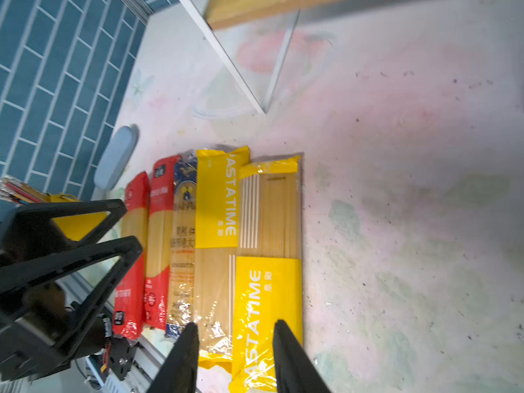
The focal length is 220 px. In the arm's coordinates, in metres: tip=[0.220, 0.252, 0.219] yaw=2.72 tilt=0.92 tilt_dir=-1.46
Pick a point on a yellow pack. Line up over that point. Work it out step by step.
Yellow pack: at (267, 277)
Going straight down, the gripper lands at: (327, 295)
Offset right in the image ~ -0.062 m
Offset up in the image ~ 0.019 m
Image right, in the arm's axes = (cos(yaw), sin(yaw)) = (cos(2.72), sin(2.72)) = (-0.912, 0.409)
Image up, in the arm's axes = (-sin(yaw), cos(yaw)) = (-0.409, -0.912)
Move = offset right * image right + offset up * image up = -0.062 * (-0.912, 0.409) + 0.019 * (-0.409, -0.912) = (0.049, -0.043) m
Target = tip + move = (0.220, 0.252) + (0.049, -0.043) = (0.269, 0.209) m
Length of the move = sqrt(0.049**2 + (-0.043)**2) = 0.065 m
Lined up already (within 0.02 m)? 0.065 >= 0.02, so no
